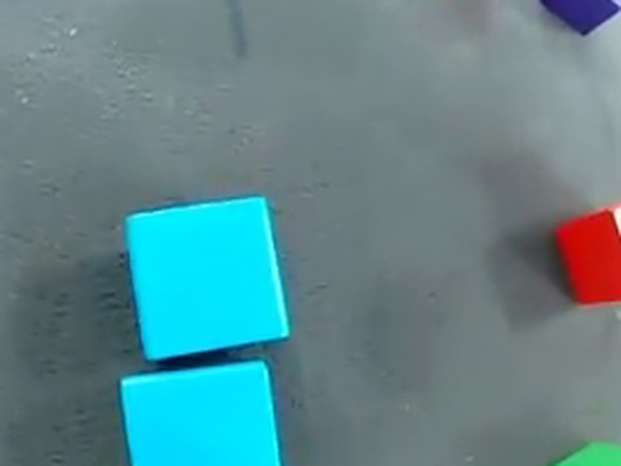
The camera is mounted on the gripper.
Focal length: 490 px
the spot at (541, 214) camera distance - 0.161 m
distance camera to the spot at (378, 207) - 0.144 m
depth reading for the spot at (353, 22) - 0.161 m
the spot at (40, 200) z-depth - 0.119 m
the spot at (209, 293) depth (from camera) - 0.095 m
